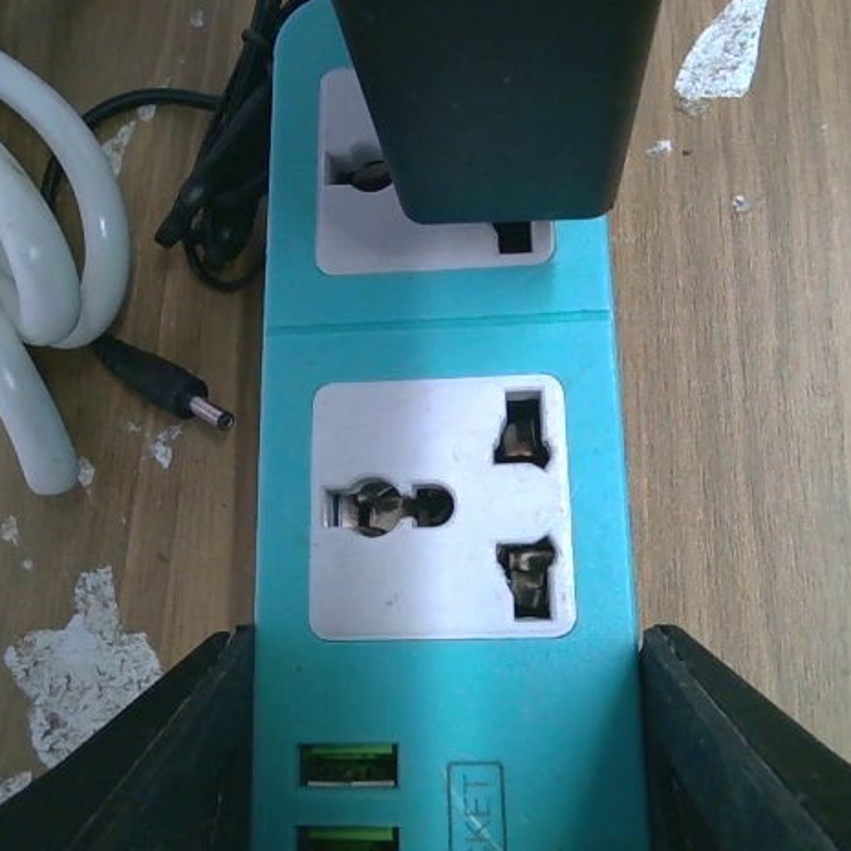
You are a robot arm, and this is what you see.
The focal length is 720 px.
The sideways direction that takes the gripper toward the loose barrel connector located at (165, 390) is left.
Relative to the teal socket strip located at (434, 348), the loose barrel connector located at (165, 390) is, in the camera's directions, 5 centimeters left, 0 centimeters down and 3 centimeters forward.
